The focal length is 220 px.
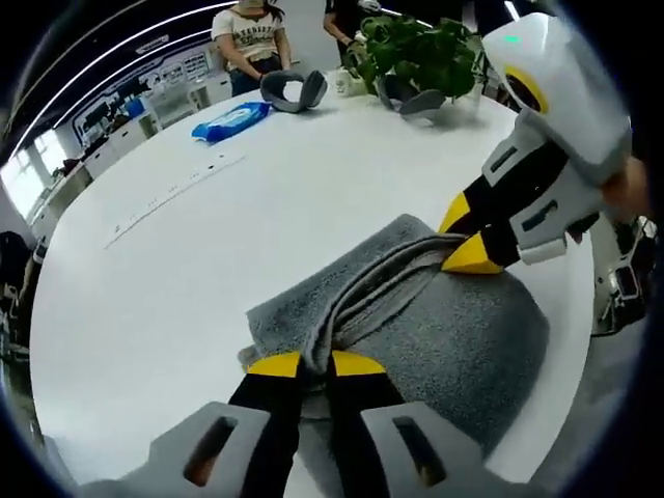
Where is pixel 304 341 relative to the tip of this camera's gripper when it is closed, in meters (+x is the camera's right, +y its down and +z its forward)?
(-0.009, 0.002, -0.001)

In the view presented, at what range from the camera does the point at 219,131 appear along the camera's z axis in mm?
363

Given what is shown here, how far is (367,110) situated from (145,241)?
506 millimetres

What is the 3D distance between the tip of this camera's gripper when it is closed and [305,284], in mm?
39

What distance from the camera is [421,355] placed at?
0.364 feet

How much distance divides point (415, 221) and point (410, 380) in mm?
130

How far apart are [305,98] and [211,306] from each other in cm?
42.9

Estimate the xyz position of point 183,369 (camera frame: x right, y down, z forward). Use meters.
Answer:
(-0.114, 0.095, 0.133)

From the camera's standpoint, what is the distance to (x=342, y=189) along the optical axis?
0.245 metres

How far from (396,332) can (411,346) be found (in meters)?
0.013

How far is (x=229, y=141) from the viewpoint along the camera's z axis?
1.195 feet

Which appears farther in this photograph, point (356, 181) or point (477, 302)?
point (356, 181)

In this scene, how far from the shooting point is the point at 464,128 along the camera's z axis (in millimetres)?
391

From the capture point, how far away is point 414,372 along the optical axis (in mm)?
105

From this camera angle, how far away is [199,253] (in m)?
0.202

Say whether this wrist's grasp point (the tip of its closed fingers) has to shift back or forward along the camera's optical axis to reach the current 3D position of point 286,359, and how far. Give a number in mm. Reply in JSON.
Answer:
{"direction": "back", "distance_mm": 29}

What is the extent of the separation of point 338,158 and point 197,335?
0.900ft

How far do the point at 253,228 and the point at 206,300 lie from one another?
8.6cm

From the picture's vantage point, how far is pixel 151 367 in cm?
13.0

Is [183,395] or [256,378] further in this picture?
[183,395]

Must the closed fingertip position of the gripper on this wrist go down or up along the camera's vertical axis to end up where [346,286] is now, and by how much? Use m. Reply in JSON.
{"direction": "up", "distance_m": 0.030}

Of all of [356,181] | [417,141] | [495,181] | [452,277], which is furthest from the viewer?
[417,141]

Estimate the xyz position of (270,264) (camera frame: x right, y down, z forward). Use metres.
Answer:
(-0.047, 0.010, 0.189)

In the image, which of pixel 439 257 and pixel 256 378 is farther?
pixel 439 257

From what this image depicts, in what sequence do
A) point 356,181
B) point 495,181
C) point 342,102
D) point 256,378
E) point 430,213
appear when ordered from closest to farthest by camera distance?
point 256,378 < point 495,181 < point 430,213 < point 356,181 < point 342,102

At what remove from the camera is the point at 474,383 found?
93mm

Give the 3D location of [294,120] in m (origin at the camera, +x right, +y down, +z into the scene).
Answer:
(-0.062, -0.275, 0.397)
